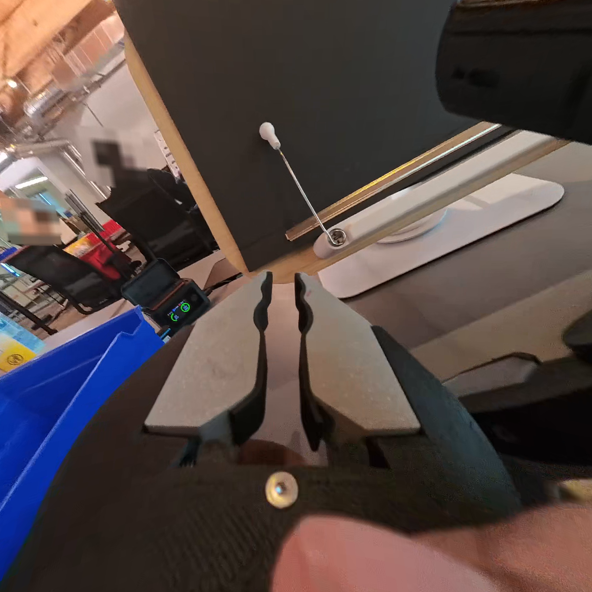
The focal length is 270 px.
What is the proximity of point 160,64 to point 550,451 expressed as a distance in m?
0.285

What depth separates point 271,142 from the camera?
0.178m

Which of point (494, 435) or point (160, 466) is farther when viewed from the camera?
point (494, 435)

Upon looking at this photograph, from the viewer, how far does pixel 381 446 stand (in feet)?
0.201

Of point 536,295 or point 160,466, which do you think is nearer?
point 160,466

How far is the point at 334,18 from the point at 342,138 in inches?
2.97

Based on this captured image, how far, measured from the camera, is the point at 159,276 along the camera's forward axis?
0.397 m

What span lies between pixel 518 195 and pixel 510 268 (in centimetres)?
10.3

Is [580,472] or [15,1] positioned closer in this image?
[580,472]

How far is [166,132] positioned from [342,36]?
0.135m

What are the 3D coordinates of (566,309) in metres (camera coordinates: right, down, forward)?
(0.162, 0.008, 0.173)

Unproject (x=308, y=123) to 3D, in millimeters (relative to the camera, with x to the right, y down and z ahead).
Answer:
(7, -116, 187)

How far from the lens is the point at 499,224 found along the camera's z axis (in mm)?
250

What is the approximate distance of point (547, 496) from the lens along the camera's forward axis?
9.5 centimetres

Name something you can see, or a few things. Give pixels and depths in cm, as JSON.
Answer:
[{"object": "lit display", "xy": [177, 307], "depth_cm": 36.6}, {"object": "blue bin", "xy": [47, 414], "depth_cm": 28.7}, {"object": "white knob", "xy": [268, 132], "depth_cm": 18.1}]

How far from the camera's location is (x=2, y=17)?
135.30 inches

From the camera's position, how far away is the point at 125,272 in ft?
7.342

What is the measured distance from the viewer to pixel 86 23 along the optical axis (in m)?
4.269
